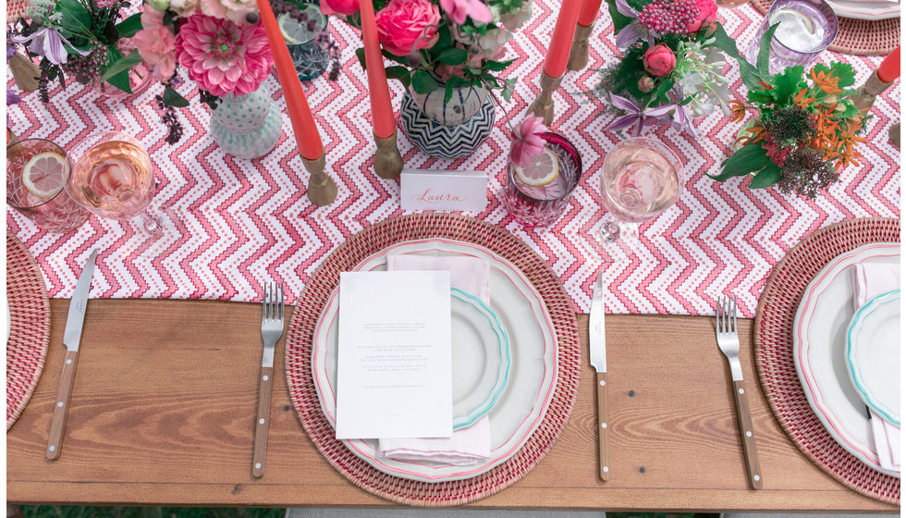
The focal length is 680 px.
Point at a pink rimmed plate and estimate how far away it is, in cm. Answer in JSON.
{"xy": [522, 368], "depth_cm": 77.8}
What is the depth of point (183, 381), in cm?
77.9
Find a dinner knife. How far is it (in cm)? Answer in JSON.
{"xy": [69, 357], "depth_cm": 77.2}
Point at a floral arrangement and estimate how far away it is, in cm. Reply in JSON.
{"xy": [795, 128], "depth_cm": 74.2}
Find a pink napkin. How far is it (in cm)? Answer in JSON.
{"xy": [462, 437], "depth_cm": 74.6}
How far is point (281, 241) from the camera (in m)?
0.835
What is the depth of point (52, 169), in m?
0.823
